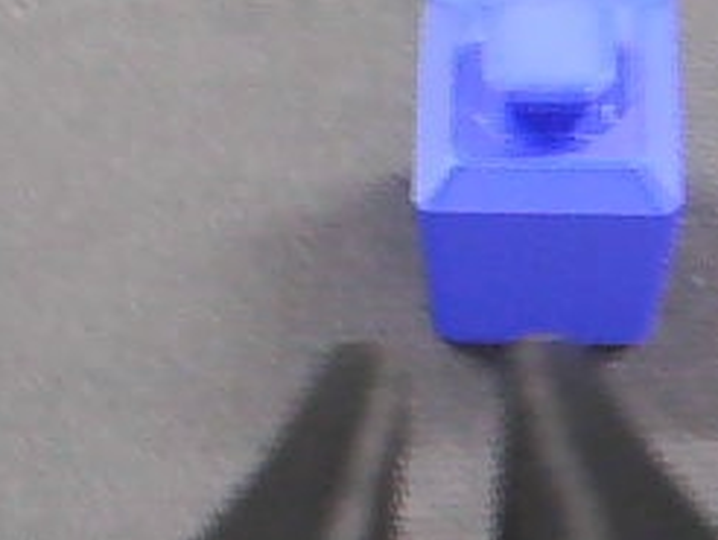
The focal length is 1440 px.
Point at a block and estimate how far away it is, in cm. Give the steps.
Position in the image: (553, 112)
Edge pixels: (415, 164), (684, 164)
Span in the image = 684 - 415 = 269 px
Actual span: about 4.6 cm
Distance from the camera = focal length * actual span / span in the image = 1440 * 4.6 / 269 = 24.6 cm
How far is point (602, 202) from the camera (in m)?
0.24
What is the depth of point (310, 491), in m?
0.09
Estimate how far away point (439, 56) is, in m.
0.26
